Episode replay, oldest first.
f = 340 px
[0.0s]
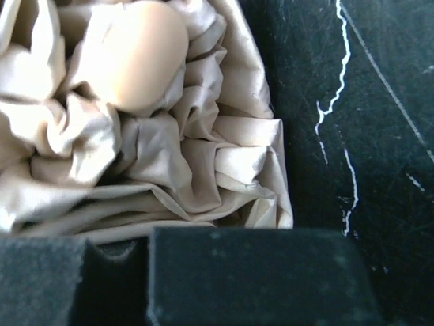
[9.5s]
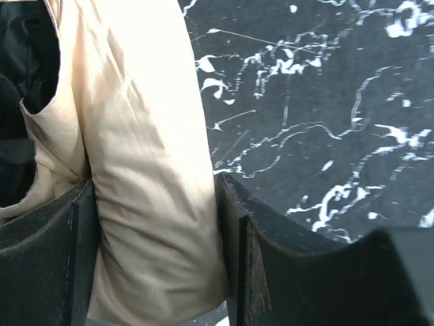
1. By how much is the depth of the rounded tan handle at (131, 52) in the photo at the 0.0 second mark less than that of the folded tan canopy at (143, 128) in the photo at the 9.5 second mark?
4.0 cm
